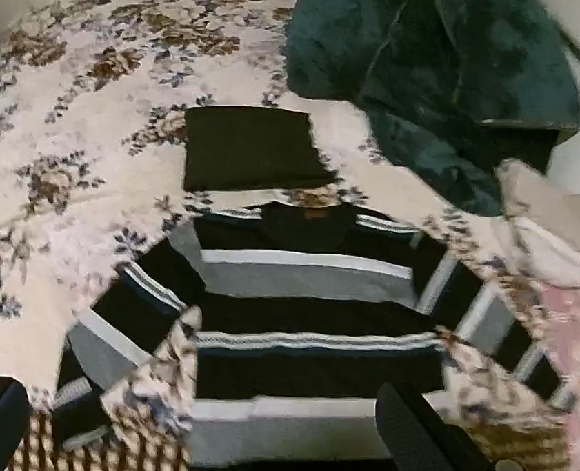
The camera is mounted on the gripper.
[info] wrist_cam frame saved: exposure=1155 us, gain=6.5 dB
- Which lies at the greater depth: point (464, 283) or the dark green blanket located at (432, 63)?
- My answer is the dark green blanket located at (432, 63).
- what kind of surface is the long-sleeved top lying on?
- It's lying on a cream fabric with a brown and purplish floral print, which looks like a bed cover.
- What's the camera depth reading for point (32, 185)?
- I'd say 82.9 centimetres.
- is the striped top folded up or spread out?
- The striped top is spread out flat with its sleeves out to the sides.
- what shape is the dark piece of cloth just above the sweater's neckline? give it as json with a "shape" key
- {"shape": "roughly rectangular"}
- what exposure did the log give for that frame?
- The log gives an exposure of 1155 us.
